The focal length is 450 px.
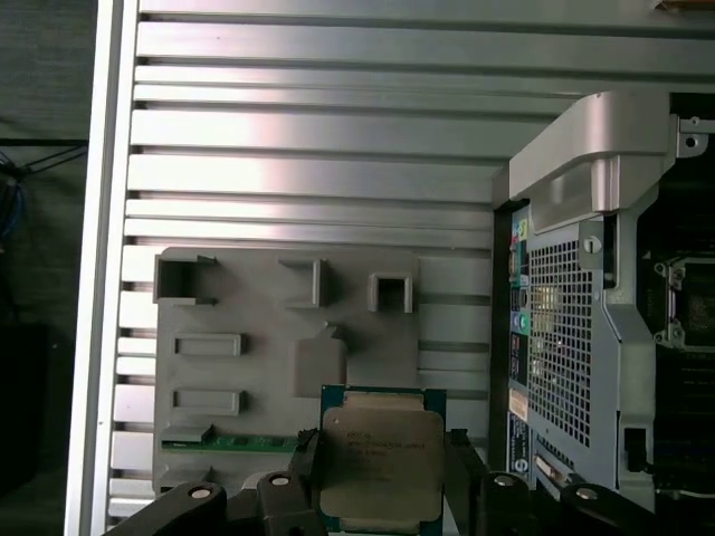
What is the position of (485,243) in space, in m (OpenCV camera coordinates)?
(0.110, -0.024, 0.376)

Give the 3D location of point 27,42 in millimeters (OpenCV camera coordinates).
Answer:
(-952, -667, 1274)

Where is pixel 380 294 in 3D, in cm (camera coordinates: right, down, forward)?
(2.0, 1.7, 35.9)

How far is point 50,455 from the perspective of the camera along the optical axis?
3.899 feet

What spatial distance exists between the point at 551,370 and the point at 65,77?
1.51m

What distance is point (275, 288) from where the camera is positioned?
37.1 cm

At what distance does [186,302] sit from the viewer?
0.33 metres

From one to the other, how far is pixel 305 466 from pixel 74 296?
4.371ft

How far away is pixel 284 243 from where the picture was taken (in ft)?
1.24

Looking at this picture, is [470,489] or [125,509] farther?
[125,509]

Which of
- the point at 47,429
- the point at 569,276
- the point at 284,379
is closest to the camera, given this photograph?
the point at 569,276

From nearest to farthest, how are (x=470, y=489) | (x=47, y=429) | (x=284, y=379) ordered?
(x=470, y=489)
(x=284, y=379)
(x=47, y=429)

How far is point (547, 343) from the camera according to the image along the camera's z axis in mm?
285

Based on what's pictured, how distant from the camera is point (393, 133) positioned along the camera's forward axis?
0.38 m

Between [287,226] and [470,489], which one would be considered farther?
[287,226]

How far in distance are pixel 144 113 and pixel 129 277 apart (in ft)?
0.47

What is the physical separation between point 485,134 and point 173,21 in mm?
294

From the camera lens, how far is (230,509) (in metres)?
0.10

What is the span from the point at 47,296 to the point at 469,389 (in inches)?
50.14

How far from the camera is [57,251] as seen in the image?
122.9 centimetres

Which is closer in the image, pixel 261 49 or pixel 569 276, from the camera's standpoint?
pixel 569 276

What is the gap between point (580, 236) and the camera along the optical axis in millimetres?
221

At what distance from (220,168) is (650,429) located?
351 mm
